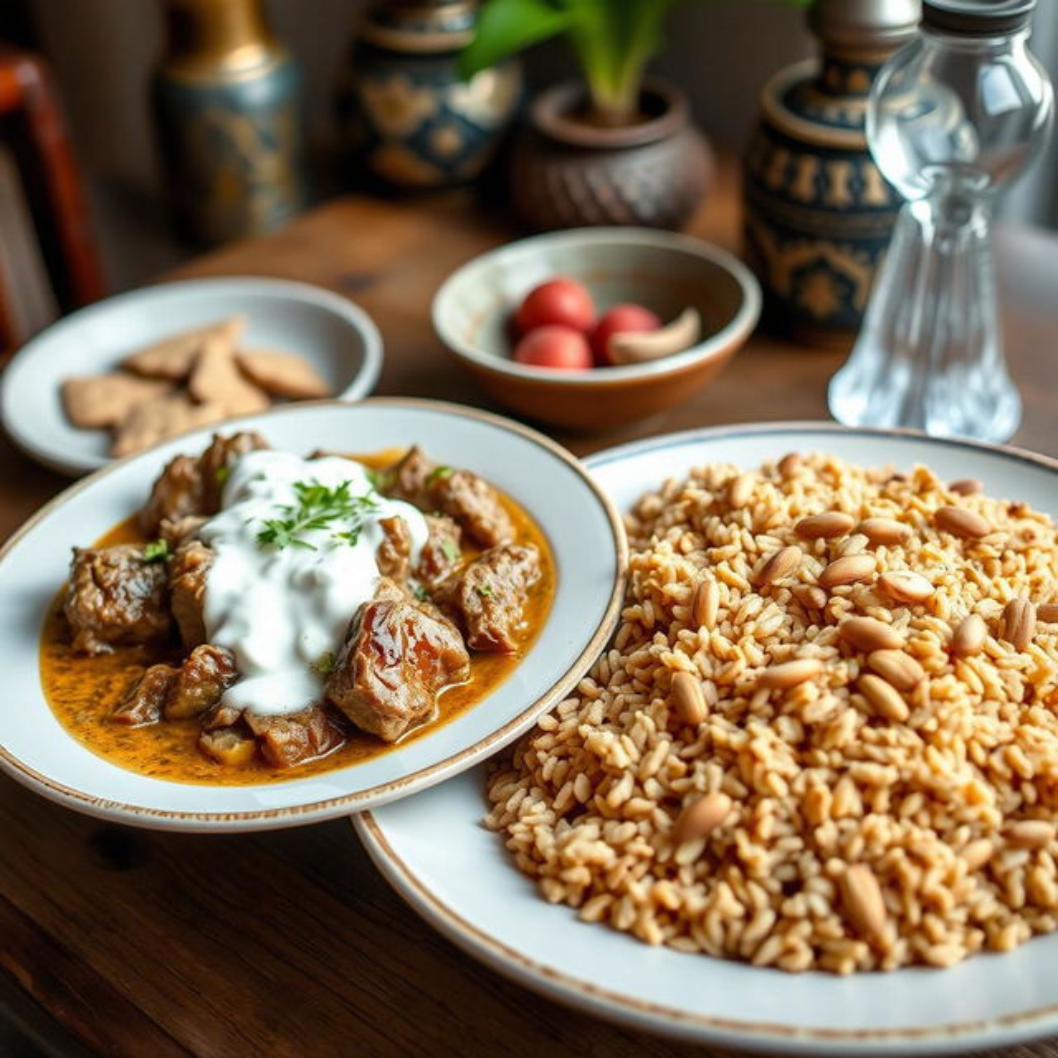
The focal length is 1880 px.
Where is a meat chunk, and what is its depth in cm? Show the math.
Pixel: (395, 667)
Opposite edges: (352, 721), (438, 612)
Size in pixels = √((438 - 352)² + (721 - 612)²) = 139 px
Physical size ≈ 4.5 cm
Depth = focal length × physical size / size in pixels = 1880 × 4.5 / 139 = 60.9 cm
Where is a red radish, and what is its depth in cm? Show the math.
Pixel: (556, 306)
Opposite edges: (514, 314), (590, 301)
Size in pixels = √((590 - 514)² + (314 - 301)²) = 77 px
Physical size ≈ 3.4 cm
Depth = focal length × physical size / size in pixels = 1880 × 3.4 / 77 = 83.0 cm
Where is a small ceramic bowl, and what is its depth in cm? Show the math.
Pixel: (609, 285)
Opposite edges: (437, 331), (757, 305)
Size in pixels = √((757 - 437)² + (331 - 305)²) = 321 px
Physical size ≈ 14.4 cm
Depth = focal length × physical size / size in pixels = 1880 × 14.4 / 321 = 84.3 cm
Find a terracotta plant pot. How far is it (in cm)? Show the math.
Pixel: (609, 164)
Opposite edges: (509, 167), (711, 159)
Size in pixels = √((711 - 509)² + (167 - 159)²) = 202 px
Physical size ≈ 10.0 cm
Depth = focal length × physical size / size in pixels = 1880 × 10.0 / 202 = 93.1 cm
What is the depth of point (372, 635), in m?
0.611
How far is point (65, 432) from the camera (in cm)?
82.0
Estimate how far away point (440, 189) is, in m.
1.028
